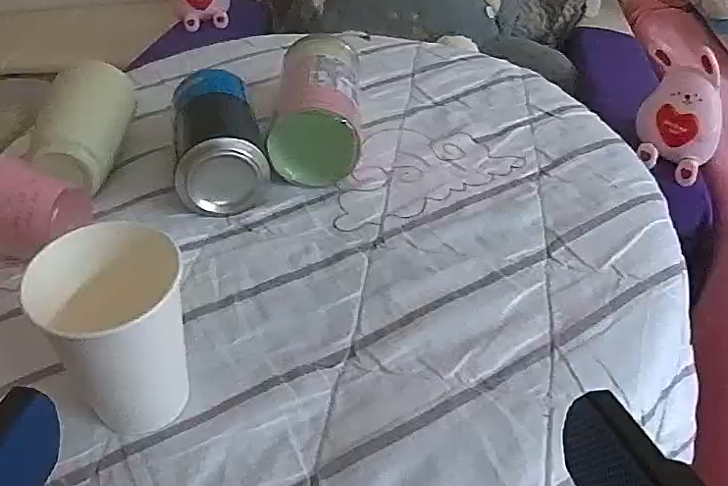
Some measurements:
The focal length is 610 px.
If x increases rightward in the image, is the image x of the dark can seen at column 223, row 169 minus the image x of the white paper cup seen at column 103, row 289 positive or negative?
positive
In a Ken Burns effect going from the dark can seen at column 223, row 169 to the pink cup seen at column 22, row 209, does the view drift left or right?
left
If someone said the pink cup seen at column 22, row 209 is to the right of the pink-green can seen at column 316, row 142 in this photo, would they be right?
no
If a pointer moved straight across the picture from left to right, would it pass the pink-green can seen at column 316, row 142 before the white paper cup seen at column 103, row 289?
no
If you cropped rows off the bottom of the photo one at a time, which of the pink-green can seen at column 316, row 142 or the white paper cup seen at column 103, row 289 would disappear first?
the white paper cup
